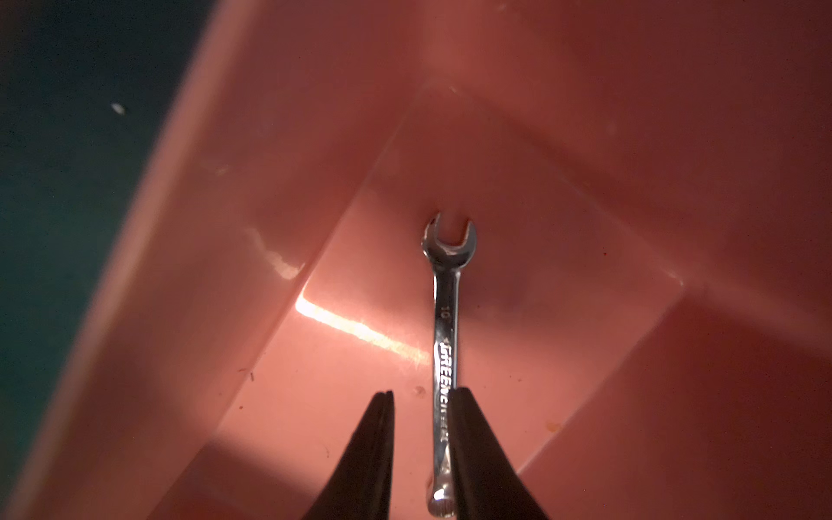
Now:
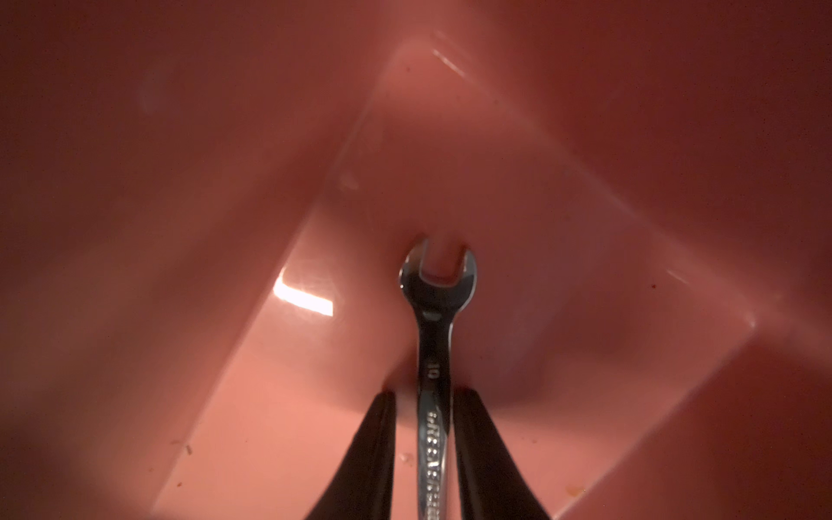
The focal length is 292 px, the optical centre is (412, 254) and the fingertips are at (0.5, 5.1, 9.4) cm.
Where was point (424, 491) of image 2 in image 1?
[438, 414]
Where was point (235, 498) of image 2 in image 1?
[285, 421]
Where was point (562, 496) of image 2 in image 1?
[543, 432]
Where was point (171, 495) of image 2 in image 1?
[233, 416]
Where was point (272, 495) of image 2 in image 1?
[313, 420]
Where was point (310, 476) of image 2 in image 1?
[345, 407]
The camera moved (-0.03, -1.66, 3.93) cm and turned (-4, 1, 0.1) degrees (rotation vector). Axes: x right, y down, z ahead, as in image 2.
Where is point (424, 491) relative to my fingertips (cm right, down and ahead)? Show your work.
In image 1: (438, 414)
Lens distortion: small
Without the rotation = (438, 414) rotated by (4, -1, -0.1) degrees = (432, 388)
Shift in y = 388 − 491 = -103 px
Pixels from centre = 388 − 254 = 134 px
Depth = (focal length × move down − pixels from centre × move ahead) ÷ shift = (292 × (-1.66) − 134 × 3.93) ÷ (-103) = (-484.72 − 526.62) ÷ (-103) = -1011.34 ÷ (-103) = 9.8 cm
Right of the camera ≈ 0.4 cm
Down from the camera ≈ 7.4 cm
From the fingertips = (right, down, depth) − fingertips = (0.4, 7.4, 9.8) − (0.5, 5.1, 9.4) = (-0.1, 2.3, 0.4) cm
Between the fingers? no
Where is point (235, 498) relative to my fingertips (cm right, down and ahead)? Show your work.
In image 1: (285, 421)
Lens distortion: small
Without the rotation = (285, 421) rotated by (4, -1, -0.1) degrees = (284, 396)
Shift in y = 396 − 498 = -102 px
Pixels from centre = 396 − 254 = 142 px
Depth = (focal length × move down − pixels from centre × move ahead) ÷ shift = (292 × (-1.66) − 142 × 3.93) ÷ (-102) = (-484.72 − 558.06) ÷ (-102) = -1042.78 ÷ (-102) = 10.2 cm
Right of the camera ≈ -6.2 cm
Down from the camera ≈ 8.0 cm
From the fingertips = (right, down, depth) − fingertips = (-6.2, 8.0, 10.2) − (0.5, 5.1, 9.4) = (-6.7, 2.9, 0.8) cm
Between the fingers? no
